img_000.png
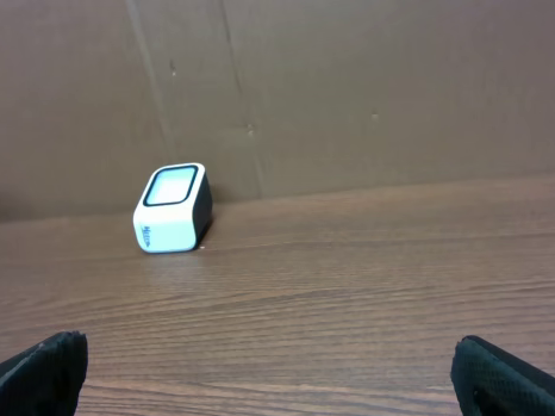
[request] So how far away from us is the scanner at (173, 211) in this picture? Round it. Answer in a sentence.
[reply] The camera is 52 cm from the scanner at (173, 211).
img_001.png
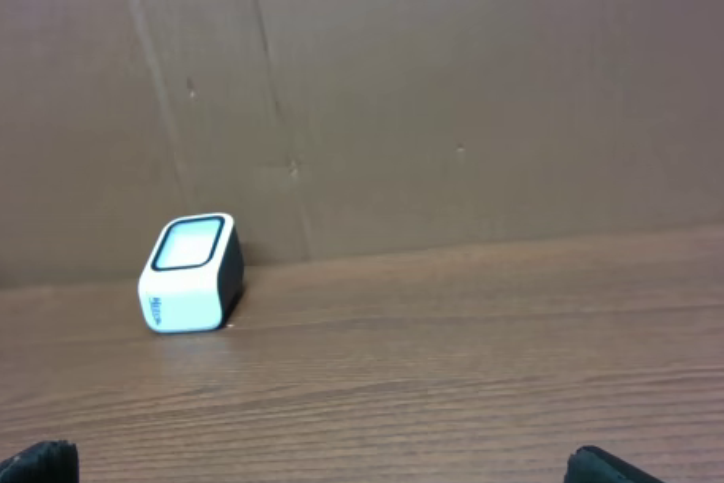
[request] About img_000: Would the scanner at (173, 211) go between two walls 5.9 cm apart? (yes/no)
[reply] No.
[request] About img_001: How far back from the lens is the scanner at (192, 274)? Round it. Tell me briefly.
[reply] About 52 cm.
